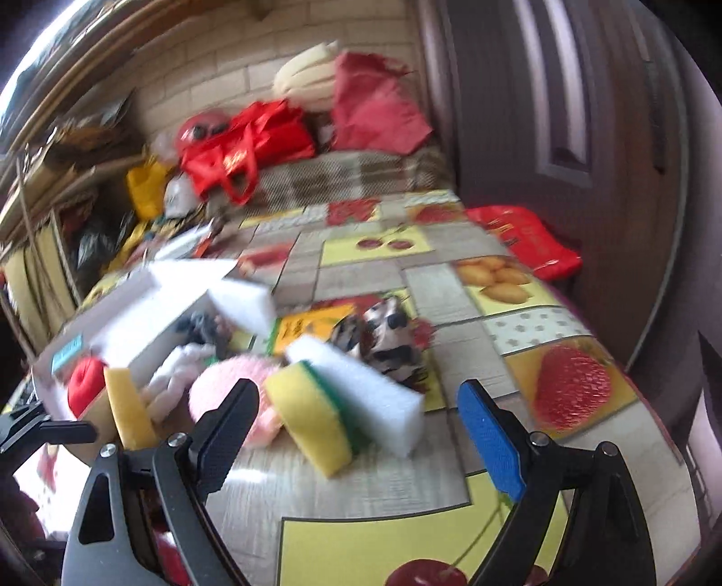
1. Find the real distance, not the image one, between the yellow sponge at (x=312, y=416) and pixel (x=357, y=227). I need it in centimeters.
41.3 cm
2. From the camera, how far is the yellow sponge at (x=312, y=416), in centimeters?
11.8 cm
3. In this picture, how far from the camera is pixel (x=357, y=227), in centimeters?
48.5 cm
